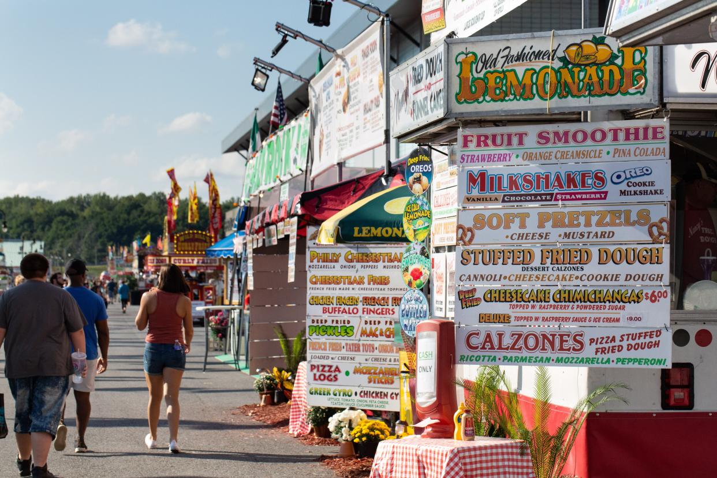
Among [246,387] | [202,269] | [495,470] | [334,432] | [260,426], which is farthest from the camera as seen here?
[202,269]

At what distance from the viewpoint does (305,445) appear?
10172 millimetres

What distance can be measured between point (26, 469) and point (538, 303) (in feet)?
14.3

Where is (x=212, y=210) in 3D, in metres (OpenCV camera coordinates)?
(-5.72, -1.12, 38.00)

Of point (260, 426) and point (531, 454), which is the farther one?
point (260, 426)

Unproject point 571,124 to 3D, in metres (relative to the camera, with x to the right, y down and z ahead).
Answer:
(1.40, -0.75, 6.36)

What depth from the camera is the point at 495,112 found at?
652cm

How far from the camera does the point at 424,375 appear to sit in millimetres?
6996

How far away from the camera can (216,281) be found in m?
42.2

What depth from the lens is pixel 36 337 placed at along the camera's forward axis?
7668 mm

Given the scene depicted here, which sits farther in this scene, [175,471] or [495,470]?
[175,471]

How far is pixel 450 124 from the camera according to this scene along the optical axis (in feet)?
22.7

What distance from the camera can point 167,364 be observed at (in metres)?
9.68

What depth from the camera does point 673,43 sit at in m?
5.18

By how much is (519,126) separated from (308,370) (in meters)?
4.49

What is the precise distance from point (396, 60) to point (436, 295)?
7.88 m

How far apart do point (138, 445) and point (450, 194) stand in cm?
418

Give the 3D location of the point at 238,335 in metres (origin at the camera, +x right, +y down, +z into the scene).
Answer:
(-2.57, 2.06, 20.67)

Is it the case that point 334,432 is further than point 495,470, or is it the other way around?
point 334,432

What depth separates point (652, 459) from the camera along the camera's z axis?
6340 mm

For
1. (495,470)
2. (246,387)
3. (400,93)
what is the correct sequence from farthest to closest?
(246,387) → (400,93) → (495,470)

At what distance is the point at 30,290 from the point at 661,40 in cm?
524

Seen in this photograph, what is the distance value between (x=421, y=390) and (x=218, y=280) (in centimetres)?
3645
